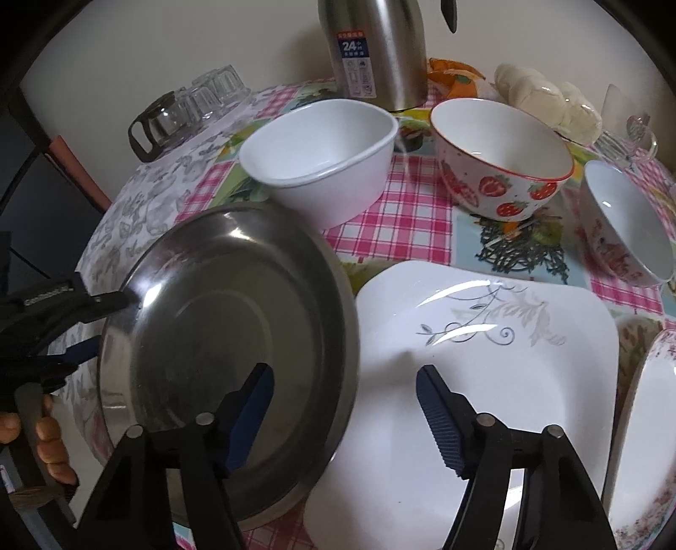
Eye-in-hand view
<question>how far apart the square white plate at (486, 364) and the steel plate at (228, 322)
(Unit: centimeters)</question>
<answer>17.0 cm.</answer>
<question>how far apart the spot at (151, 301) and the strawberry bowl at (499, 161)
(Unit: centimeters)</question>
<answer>34.2 cm.</answer>
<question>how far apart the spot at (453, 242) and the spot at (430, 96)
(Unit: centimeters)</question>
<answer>27.0 cm.</answer>
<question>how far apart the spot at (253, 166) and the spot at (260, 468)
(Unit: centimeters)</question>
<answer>19.9 cm.</answer>
